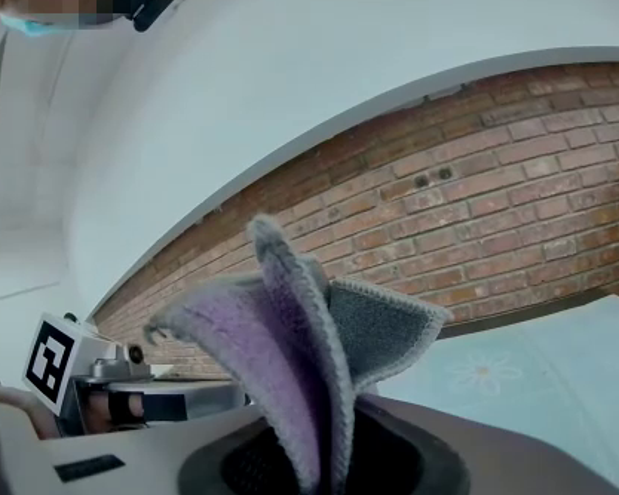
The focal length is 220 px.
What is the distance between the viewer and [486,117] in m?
0.500

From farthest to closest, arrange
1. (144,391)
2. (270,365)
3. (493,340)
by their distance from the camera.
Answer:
1. (493,340)
2. (144,391)
3. (270,365)

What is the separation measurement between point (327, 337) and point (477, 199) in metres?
0.676

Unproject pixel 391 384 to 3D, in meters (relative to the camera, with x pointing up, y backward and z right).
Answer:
(-0.302, -0.418, 0.179)

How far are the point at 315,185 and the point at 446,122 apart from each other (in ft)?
1.487

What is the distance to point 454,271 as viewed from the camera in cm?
57.3

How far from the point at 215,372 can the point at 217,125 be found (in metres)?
1.239

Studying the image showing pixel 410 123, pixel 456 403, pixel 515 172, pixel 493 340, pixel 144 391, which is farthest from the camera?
pixel 410 123

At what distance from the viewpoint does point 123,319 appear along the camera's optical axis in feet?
5.940

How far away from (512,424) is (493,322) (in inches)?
14.39

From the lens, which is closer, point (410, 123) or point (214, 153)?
point (410, 123)

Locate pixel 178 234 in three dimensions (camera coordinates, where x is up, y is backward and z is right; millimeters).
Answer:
(77, -1079, -661)

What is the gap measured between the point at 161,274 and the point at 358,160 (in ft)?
4.330

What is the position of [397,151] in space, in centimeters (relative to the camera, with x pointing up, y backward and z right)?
(29.5, -63.4, 25.7)

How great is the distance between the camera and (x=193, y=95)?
83.4 cm

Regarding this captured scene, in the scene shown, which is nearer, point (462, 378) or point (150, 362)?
point (462, 378)

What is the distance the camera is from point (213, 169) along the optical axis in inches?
31.14

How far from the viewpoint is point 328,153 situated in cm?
72.9

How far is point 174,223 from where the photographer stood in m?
0.933

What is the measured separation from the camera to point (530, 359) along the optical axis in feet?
0.929

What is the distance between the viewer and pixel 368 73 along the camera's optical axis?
514 millimetres

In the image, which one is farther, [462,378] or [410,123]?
[410,123]

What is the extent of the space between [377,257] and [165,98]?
4.059 ft
